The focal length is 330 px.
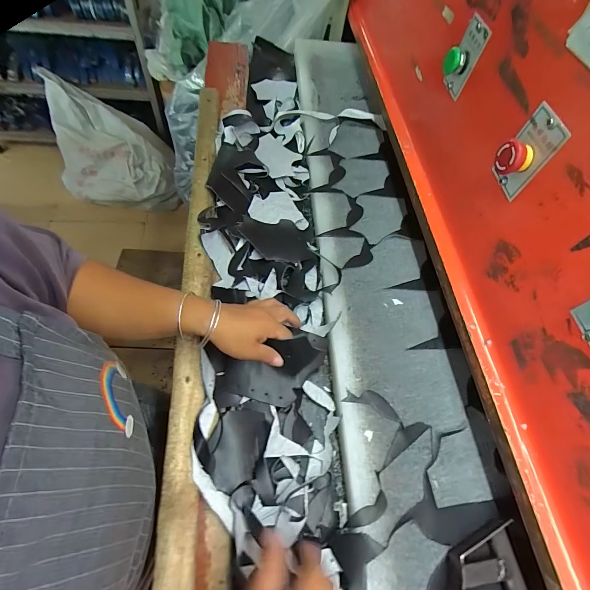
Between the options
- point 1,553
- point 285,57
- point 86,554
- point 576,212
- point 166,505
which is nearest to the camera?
point 1,553

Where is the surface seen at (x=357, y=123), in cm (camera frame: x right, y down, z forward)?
(14.5, -39.9, 76.2)

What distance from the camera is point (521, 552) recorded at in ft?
1.223

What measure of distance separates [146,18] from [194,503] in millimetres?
1711

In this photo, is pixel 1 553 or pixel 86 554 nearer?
pixel 1 553

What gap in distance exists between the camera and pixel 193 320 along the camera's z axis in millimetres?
386

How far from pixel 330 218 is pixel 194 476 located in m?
0.475

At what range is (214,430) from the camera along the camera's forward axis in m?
0.427

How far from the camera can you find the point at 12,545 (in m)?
0.165

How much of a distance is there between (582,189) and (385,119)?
1.684 ft

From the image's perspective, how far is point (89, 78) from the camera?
1460 millimetres

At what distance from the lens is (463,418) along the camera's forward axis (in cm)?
46.0

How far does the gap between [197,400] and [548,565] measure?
423 millimetres

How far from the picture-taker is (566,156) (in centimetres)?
33.4

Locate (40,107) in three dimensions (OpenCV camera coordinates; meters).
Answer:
(-1.188, -0.878, 1.525)

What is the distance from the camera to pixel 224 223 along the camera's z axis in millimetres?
561

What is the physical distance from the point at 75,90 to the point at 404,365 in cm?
171.6

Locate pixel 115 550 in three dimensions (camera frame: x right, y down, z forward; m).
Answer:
(-0.125, 0.178, 0.227)

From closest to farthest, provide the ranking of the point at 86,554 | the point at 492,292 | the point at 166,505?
the point at 86,554 < the point at 166,505 < the point at 492,292

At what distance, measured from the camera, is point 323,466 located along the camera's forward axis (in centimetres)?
43.1

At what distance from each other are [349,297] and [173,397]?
0.305 metres

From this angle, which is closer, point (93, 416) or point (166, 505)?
point (93, 416)

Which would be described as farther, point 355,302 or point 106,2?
point 106,2
